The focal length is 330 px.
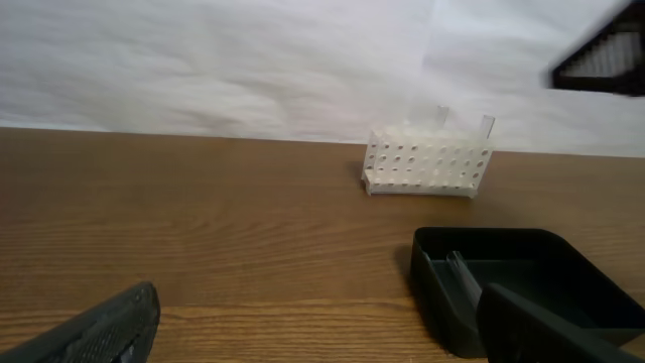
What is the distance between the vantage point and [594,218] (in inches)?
20.07

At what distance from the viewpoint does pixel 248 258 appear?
35.6 centimetres

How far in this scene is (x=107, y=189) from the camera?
43.9 centimetres

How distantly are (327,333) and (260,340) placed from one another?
0.058 metres

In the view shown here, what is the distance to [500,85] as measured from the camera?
0.636m

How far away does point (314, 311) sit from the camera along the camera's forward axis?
1.008ft

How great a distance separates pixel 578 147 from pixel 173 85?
0.872m

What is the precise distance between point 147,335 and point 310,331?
21.8 cm

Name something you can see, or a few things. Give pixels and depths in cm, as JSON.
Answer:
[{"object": "tray", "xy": [564, 251], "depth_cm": 36.5}, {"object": "rack", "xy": [428, 160], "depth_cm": 48.4}, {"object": "pale wall", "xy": [202, 61], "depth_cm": 55.1}]

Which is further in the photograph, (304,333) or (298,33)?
(298,33)

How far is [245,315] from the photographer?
0.295 m

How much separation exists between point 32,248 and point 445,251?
444 millimetres

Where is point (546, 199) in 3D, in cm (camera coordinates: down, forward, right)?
(2.8, 54.6, 38.8)

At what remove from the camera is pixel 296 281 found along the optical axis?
334mm

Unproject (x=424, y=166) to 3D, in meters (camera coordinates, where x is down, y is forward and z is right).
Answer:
(-0.024, 0.488, 0.162)

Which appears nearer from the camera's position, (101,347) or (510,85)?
(101,347)

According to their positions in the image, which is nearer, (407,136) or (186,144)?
(407,136)

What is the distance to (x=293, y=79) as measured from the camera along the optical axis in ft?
1.918
